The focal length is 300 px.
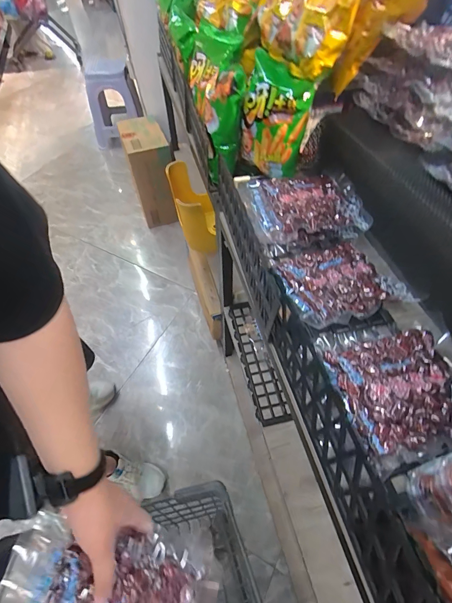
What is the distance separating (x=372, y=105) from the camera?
548 millimetres

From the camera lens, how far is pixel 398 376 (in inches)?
15.67

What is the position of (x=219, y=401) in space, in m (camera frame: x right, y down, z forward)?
(-0.029, 0.414, 1.209)

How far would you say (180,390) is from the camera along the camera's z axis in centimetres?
126.0

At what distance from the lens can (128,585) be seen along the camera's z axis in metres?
0.336

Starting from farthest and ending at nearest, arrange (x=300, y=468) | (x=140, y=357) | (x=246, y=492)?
(x=140, y=357), (x=246, y=492), (x=300, y=468)

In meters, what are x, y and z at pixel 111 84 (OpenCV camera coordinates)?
(-0.850, -1.608, 2.243)

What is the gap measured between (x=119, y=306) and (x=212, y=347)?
53.8 cm

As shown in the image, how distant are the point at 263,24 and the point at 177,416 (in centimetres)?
121.0

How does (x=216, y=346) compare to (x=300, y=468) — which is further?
(x=216, y=346)

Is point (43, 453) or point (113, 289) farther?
point (113, 289)

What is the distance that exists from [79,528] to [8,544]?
0.736 ft

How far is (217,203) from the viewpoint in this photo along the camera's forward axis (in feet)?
2.226

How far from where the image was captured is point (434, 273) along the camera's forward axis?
453 millimetres

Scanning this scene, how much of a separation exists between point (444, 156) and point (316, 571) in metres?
0.788

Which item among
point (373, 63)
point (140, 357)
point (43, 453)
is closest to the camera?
point (43, 453)

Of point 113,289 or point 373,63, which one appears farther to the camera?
point 113,289

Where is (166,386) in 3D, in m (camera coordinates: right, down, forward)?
(-0.257, 0.370, 1.274)

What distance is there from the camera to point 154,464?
1070 millimetres

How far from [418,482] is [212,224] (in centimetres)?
105.9

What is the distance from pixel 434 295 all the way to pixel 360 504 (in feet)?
1.070

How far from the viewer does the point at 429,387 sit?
38.9 centimetres

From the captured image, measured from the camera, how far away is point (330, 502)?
35.7cm
